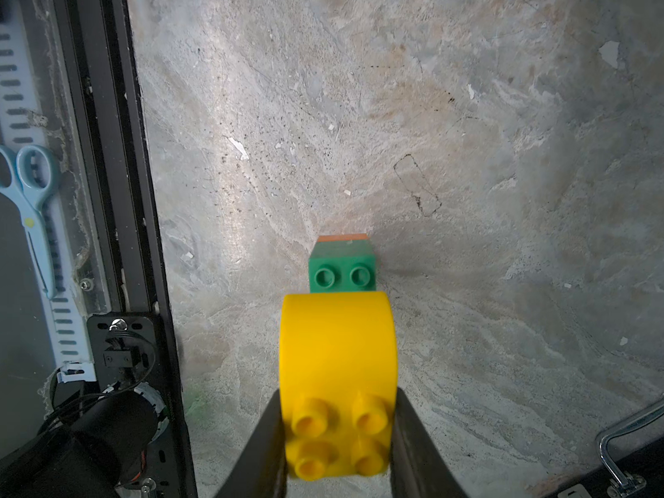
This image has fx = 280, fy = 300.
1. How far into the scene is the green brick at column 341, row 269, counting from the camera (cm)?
13.2
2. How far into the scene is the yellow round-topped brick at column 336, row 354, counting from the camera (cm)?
7.6
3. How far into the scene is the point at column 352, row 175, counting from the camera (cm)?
25.3
